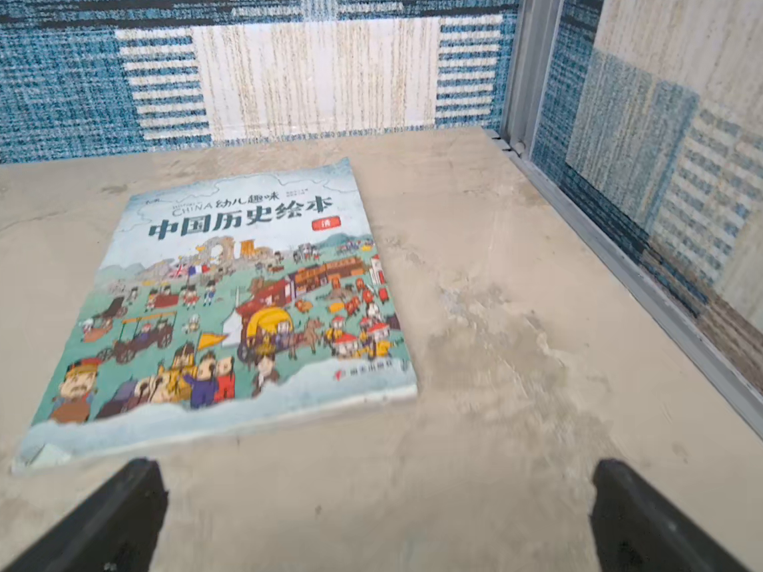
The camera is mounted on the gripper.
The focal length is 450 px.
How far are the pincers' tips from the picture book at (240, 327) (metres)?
0.195
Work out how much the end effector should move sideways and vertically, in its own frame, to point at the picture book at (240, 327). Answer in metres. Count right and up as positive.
[-0.085, -0.081]
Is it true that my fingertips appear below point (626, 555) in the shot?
no
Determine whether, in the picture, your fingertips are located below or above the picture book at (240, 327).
below
